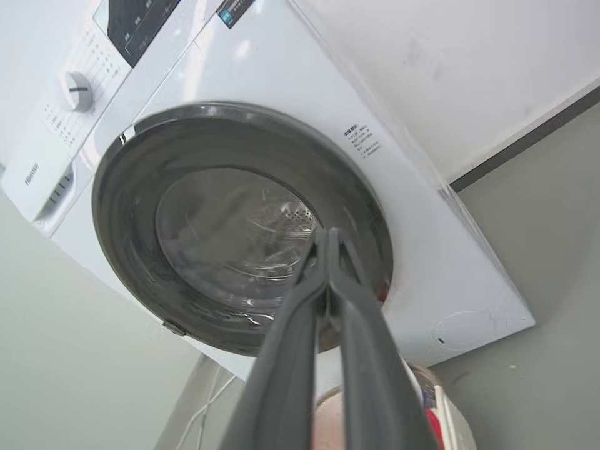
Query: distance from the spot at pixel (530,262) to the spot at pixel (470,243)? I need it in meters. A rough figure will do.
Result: approximately 0.32 m
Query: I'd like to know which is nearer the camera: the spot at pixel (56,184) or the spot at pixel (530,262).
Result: the spot at pixel (56,184)
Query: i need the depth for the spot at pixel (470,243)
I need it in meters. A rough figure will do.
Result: approximately 0.46 m
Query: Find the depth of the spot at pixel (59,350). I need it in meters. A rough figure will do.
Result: approximately 1.13 m
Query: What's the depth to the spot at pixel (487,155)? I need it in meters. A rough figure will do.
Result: approximately 0.93 m
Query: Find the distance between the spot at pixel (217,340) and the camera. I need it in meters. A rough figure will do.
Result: approximately 0.63 m
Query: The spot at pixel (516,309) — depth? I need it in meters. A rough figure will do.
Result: approximately 0.51 m
